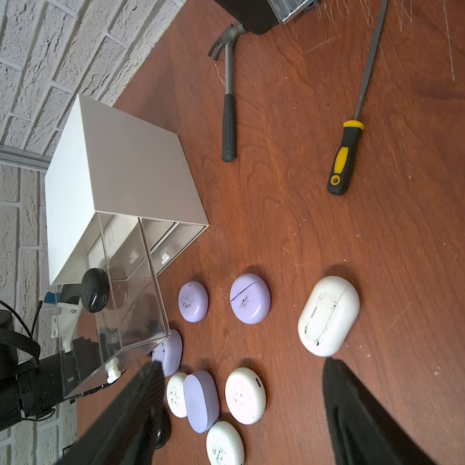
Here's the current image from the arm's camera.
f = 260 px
**Question:** Moving the gripper 0.1 m ahead, are its fingertips carried past the yellow-handled screwdriver seen at [338, 183]?
A. No B. Yes
**Answer:** A. No

**Question:** What is the camera-frame offset (left/right, up/down, forward/back) of the yellow-handled screwdriver seen at [338, 183] relative to the oval white case seen at [333, 304]?
A. right: 0.010 m, up: 0.094 m, forward: 0.015 m B. right: 0.010 m, down: 0.094 m, forward: 0.015 m
**Answer:** A. right: 0.010 m, up: 0.094 m, forward: 0.015 m

